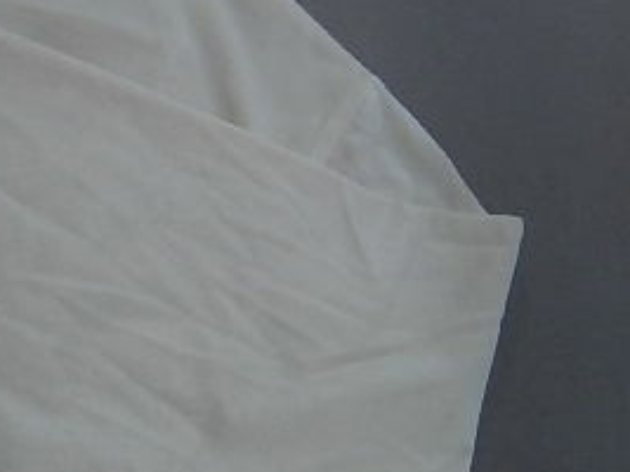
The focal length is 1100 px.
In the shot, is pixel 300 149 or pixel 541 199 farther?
pixel 541 199

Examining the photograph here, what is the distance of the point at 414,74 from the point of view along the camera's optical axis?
0.384 m

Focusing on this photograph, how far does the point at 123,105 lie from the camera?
300mm

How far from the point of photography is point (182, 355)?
0.284m

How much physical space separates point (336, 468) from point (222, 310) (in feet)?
0.175

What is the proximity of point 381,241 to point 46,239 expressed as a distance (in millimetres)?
112

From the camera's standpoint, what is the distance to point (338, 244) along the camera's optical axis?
0.331 metres

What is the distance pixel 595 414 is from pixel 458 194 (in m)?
0.089

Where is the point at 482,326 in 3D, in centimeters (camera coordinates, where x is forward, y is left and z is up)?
(35.1, -5.2, -2.9)

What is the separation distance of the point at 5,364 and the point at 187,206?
0.241 feet

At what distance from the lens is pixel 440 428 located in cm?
32.7

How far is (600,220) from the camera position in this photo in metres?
0.422

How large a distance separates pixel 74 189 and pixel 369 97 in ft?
0.382

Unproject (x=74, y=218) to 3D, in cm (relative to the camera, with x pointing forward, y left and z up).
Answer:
(27.8, 6.2, 0.5)

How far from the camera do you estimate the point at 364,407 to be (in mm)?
314

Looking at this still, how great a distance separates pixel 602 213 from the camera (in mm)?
425

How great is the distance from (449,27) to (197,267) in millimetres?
157

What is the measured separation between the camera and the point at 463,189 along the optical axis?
377 millimetres

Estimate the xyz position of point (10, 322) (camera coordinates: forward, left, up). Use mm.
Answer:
(257, 73, -20)
